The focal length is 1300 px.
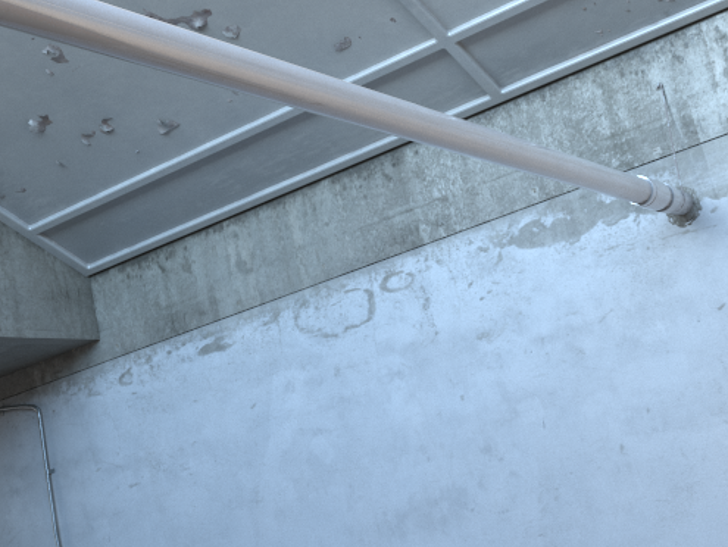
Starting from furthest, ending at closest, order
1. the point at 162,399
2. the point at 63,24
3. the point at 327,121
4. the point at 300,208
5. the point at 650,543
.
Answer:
the point at 162,399 → the point at 300,208 → the point at 327,121 → the point at 650,543 → the point at 63,24

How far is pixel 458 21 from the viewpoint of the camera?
17.2ft

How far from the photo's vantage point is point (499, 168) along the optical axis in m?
5.62

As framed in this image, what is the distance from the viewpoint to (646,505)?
5188mm

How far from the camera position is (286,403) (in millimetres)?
6150

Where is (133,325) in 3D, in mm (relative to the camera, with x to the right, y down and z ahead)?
(-1195, 270, 6705)

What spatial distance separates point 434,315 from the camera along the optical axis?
575 centimetres

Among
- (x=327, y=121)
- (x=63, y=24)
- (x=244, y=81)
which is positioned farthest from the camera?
(x=327, y=121)

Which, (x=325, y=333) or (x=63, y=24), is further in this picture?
(x=325, y=333)

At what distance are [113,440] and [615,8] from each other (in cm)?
336

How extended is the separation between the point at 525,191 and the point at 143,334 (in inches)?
87.8

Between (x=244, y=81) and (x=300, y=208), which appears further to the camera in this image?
(x=300, y=208)

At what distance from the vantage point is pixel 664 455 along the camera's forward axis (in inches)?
203

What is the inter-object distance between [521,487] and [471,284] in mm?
878

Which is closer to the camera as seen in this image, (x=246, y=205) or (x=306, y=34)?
(x=306, y=34)

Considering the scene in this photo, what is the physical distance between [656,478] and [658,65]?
1.63 metres

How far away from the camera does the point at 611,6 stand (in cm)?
515

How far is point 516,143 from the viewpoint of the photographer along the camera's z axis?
386cm

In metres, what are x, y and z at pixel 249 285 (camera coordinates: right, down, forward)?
(-0.56, 0.06, 6.31)

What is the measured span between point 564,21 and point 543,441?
1713 mm

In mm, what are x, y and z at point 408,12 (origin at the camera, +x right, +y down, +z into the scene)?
(176, -1046, 5209)

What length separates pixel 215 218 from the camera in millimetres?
6390

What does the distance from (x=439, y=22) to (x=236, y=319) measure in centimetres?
190
